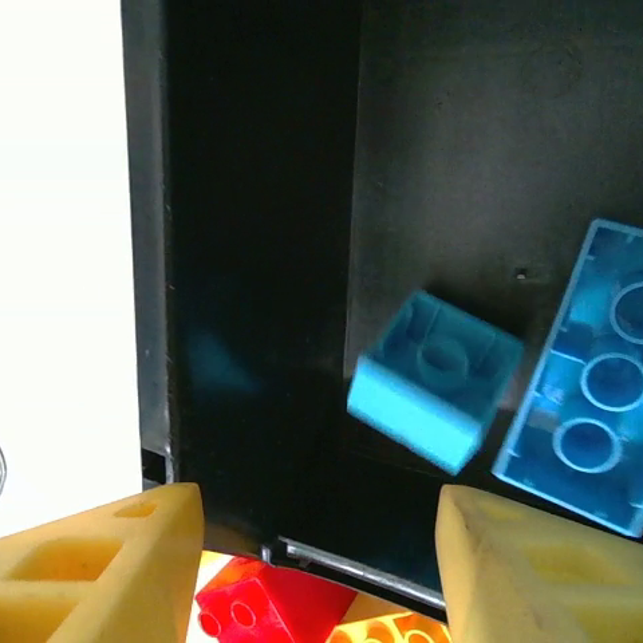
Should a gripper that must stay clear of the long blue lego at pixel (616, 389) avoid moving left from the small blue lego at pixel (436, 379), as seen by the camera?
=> no
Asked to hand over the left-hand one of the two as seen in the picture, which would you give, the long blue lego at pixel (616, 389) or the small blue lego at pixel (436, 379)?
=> the small blue lego
